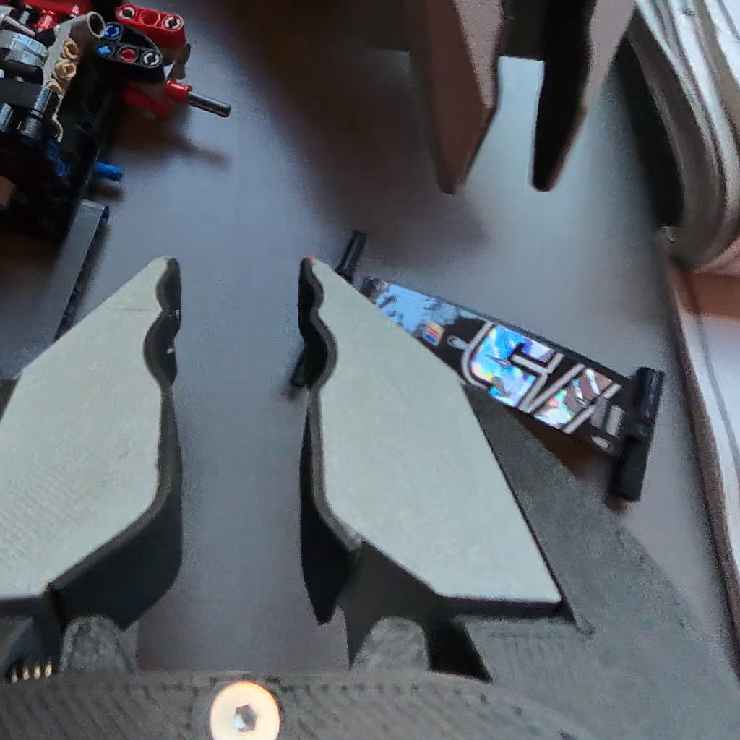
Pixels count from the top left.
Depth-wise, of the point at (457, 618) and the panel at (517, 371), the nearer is the point at (457, 618).
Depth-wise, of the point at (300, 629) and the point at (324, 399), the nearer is the point at (324, 399).
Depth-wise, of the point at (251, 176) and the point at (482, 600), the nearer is the point at (482, 600).
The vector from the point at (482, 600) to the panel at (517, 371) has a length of 114 millimeters.
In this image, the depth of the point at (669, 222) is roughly 221 millimeters.
